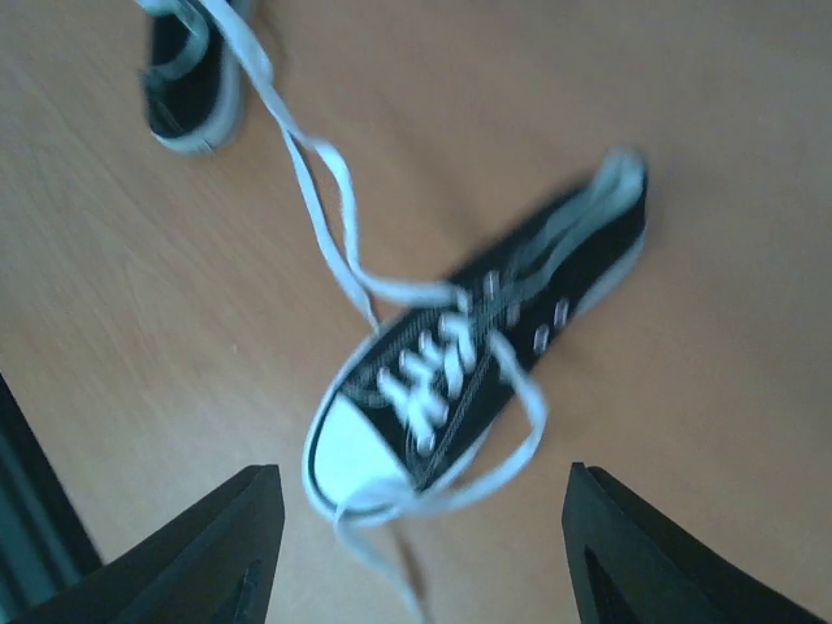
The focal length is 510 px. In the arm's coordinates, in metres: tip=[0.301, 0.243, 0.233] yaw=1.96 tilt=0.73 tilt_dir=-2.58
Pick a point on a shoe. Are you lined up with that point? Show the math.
Shoe: at (191, 81)
Going straight down, the gripper lands at: (477, 465)
Gap right in the picture ~ -0.186 m
Gap up in the picture ~ 0.247 m
Picture right, in the arm's axes = (cos(yaw), sin(yaw)) = (cos(1.96), sin(1.96)) = (-0.379, 0.925)
Picture up, in the arm's axes = (-sin(yaw), cos(yaw)) = (-0.925, -0.379)
Move = gap right * picture right + gap up * picture up = -0.186 * (-0.379, 0.925) + 0.247 * (-0.925, -0.379) = (-0.158, -0.266) m
New position = tip + move = (0.301, 0.243) + (-0.158, -0.266) = (0.143, -0.023) m
Length of the move = sqrt((-0.158)**2 + (-0.266)**2) = 0.309 m
Lined up (within 0.02 m)? 0.309 >= 0.02, so no
